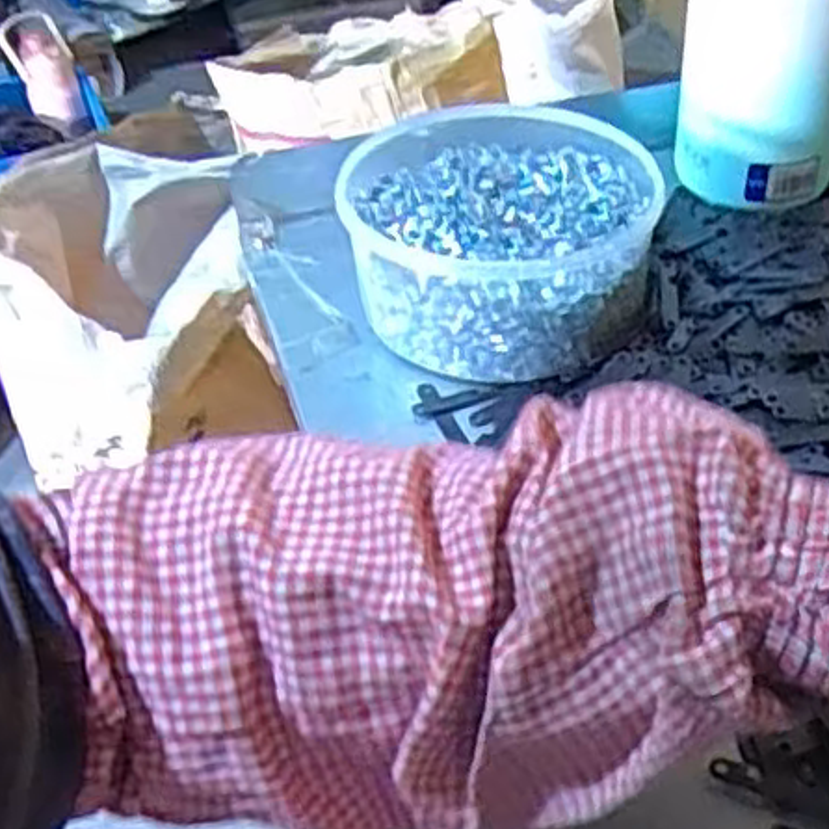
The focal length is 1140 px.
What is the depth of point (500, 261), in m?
0.534
